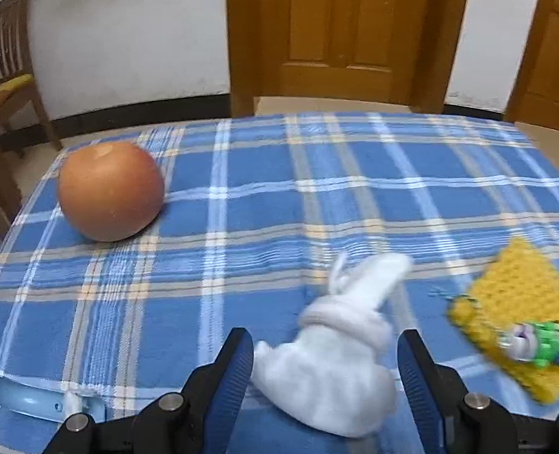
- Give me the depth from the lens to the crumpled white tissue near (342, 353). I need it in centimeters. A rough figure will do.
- Approximately 12 cm.
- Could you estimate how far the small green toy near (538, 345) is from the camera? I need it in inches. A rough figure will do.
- Approximately 5 in.
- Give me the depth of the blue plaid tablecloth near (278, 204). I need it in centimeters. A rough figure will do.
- Approximately 24 cm.
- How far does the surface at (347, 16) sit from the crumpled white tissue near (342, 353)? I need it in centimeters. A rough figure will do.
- Approximately 162 cm.
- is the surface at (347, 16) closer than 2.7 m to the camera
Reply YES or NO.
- YES.
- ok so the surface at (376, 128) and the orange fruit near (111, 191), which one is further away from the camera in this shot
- The surface at (376, 128).
